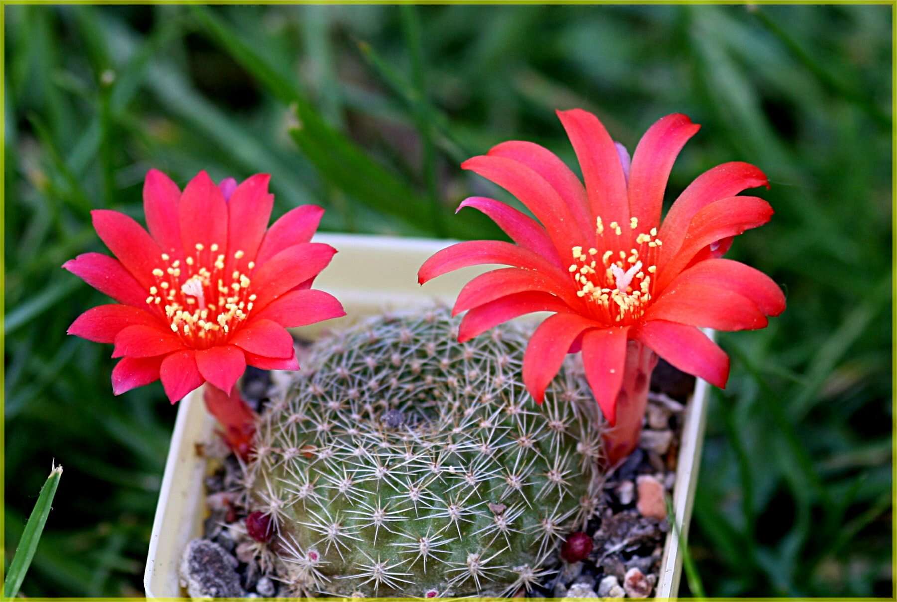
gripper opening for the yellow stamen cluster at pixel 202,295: 1.1 centimeters
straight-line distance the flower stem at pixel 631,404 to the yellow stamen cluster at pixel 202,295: 4.8 centimeters
